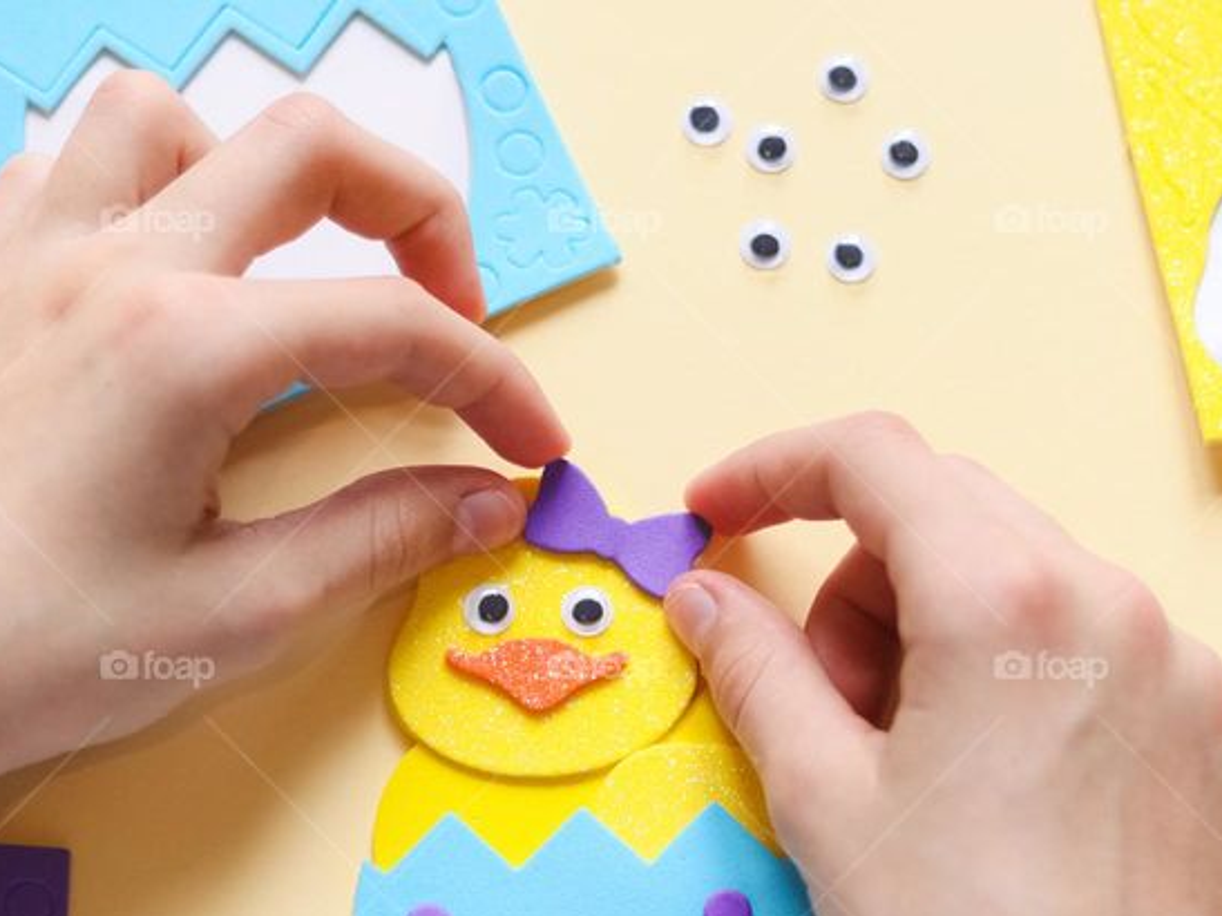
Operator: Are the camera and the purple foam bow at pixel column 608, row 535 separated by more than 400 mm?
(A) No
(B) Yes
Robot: B
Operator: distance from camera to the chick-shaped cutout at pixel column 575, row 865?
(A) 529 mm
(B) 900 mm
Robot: A
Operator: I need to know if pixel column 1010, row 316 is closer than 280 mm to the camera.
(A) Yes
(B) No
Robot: B
